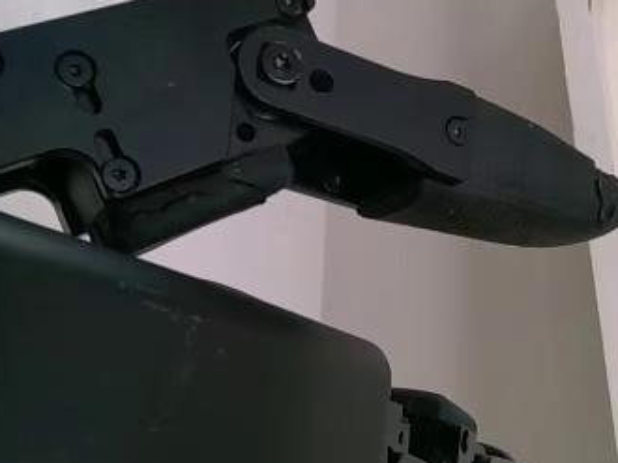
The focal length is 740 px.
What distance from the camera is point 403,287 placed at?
37.72 inches

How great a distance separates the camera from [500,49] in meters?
1.006

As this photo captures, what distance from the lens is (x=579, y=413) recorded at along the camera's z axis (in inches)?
33.02

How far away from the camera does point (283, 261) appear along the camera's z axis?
709mm

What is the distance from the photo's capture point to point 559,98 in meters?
0.959

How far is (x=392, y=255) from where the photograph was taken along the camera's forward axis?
97.5 centimetres

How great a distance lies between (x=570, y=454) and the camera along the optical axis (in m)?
0.832

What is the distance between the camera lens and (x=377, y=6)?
1091 mm

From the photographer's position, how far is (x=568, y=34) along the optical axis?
0.808 m
